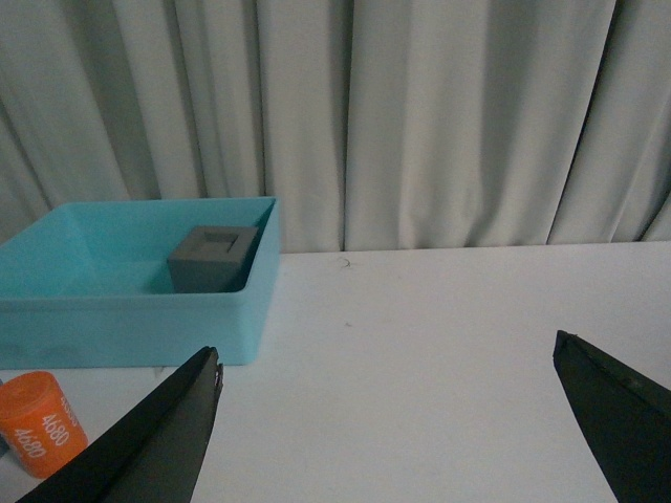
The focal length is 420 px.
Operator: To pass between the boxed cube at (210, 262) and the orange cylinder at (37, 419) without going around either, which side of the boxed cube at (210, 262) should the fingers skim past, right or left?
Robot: left
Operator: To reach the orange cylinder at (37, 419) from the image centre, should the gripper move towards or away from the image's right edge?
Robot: away from
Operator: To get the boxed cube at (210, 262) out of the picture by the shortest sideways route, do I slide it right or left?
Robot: left
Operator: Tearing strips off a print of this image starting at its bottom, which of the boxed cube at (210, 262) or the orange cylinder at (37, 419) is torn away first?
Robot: the orange cylinder
